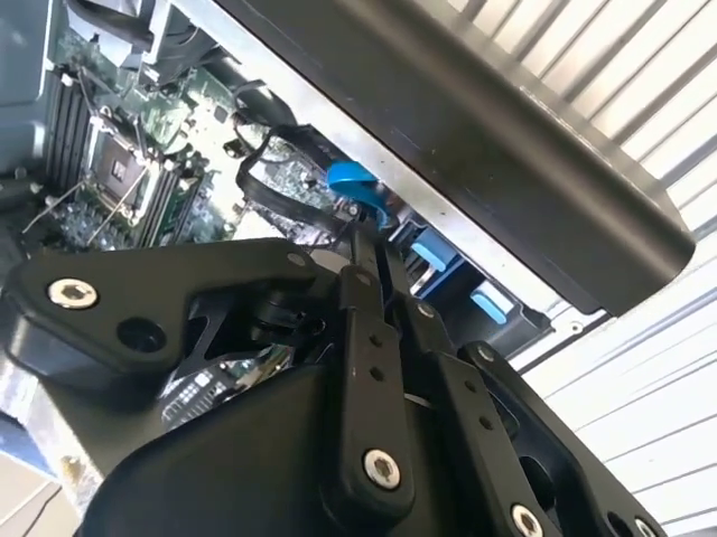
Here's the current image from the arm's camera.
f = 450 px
Taking depth into account, point <49, 272> and point <455, 86> are 0.121 m apart.
A straight line from point <427, 467> to point <49, 367> would be 0.063 m long.
The distance between the lens and point <427, 467> is 0.078 m.
The image puts point <455, 86> at a depth of 0.140 m.
Checking point <214, 30> against point <70, 298>, the one with less depth is point <70, 298>.
In terms of distance to the camera, between point <49, 367> and point <538, 247> the larger belongs to point <538, 247>.
Going straight from point <214, 30> to point <538, 247> covers 0.137 m.
